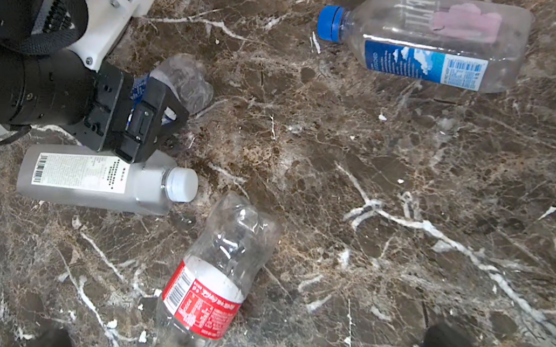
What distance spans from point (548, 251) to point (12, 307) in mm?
522

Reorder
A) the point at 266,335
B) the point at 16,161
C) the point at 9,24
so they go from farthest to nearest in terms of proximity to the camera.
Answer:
the point at 16,161, the point at 266,335, the point at 9,24

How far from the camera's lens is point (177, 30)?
434 millimetres

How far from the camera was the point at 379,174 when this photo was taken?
12.78 inches

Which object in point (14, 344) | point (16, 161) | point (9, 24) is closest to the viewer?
point (9, 24)

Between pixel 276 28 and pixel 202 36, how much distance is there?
95 mm

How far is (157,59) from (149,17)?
0.07 meters

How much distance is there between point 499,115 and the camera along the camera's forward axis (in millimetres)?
309

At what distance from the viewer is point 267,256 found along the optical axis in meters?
0.31

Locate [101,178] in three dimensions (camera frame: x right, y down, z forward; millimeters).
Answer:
(-172, 4, 339)

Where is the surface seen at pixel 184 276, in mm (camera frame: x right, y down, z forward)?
(-76, 75, 289)

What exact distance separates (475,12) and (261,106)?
19.8 cm

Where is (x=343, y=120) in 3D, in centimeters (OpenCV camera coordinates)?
(6.0, -4.8, 34.5)

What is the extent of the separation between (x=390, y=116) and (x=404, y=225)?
9.1 centimetres

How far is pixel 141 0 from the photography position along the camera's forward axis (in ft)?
0.93

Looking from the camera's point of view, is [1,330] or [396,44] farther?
[1,330]

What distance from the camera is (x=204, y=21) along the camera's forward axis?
42.4 cm

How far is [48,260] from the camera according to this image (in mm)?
407

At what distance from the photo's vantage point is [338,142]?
1.120 ft

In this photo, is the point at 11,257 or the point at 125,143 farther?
the point at 11,257

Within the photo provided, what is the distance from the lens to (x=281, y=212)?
34.3 centimetres

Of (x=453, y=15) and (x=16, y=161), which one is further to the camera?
(x=16, y=161)

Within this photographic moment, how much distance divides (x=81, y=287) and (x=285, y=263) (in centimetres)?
22.7
